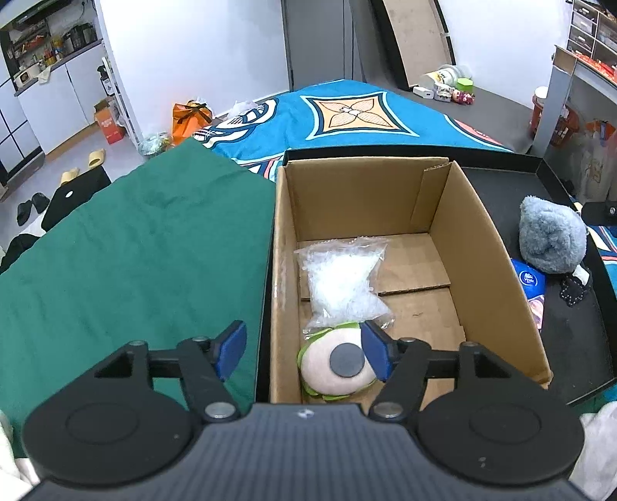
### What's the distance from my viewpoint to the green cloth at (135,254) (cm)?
31.8 centimetres

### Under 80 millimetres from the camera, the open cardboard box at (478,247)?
no

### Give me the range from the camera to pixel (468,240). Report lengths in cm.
20.3 centimetres

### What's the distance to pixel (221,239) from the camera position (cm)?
32.0 centimetres

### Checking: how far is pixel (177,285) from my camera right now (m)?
0.286 metres

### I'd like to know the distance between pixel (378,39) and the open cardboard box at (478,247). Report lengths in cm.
68.1 centimetres

